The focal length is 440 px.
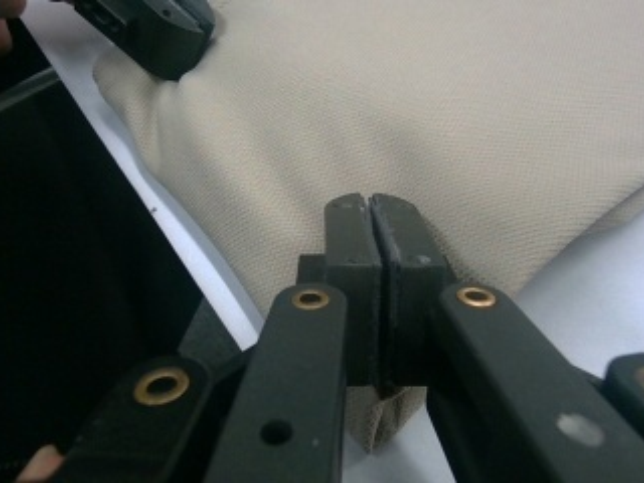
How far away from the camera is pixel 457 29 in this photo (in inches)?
5.14

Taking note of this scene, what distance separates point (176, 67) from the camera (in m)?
0.14

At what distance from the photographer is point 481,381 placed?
5.6cm

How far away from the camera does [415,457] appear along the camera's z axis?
9.6 cm

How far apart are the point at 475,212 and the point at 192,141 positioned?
0.08 meters

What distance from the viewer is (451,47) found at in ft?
0.40

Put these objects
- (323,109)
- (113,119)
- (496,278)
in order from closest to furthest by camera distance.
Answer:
(496,278)
(323,109)
(113,119)

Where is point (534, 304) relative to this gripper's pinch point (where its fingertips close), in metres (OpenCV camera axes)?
(0.045, 0.011, 0.004)

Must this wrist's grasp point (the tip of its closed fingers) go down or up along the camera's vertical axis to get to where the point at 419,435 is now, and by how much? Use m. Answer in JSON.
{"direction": "down", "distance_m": 0.038}

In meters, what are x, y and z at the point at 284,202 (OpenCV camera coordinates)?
(-0.009, -0.009, 0.106)

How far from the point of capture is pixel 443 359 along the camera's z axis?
0.07m

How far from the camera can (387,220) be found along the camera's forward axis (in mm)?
90

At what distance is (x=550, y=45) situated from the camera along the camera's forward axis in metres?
0.12

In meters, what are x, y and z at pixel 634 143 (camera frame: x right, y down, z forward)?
(0.070, -0.022, 0.095)

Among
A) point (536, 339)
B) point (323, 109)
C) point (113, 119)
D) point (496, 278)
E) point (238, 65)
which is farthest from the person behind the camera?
point (113, 119)

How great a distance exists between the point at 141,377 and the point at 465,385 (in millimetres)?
45

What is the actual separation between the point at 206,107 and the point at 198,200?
2.9 cm

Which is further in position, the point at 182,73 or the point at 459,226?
the point at 182,73

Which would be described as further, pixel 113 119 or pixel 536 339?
pixel 113 119

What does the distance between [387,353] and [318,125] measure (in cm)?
6.1

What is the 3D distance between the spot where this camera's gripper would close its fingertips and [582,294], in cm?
5.9

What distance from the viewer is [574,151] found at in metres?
0.09

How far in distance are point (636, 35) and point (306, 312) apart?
11.8 centimetres

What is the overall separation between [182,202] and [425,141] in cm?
7.2

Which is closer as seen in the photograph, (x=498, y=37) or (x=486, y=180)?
(x=486, y=180)

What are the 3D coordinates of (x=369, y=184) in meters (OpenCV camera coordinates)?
(0.011, -0.014, 0.104)

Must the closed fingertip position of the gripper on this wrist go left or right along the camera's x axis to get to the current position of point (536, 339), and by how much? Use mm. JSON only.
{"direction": "right", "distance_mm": 18}
